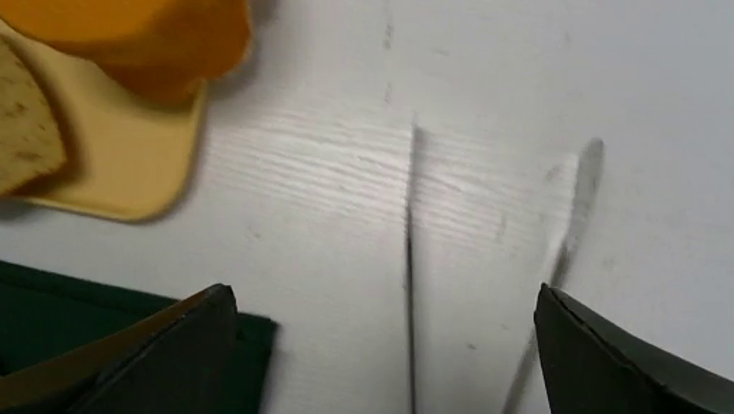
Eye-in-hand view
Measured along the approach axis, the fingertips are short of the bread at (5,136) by 153 mm.
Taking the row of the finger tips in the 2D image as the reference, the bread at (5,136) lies above it.
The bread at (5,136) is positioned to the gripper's left.
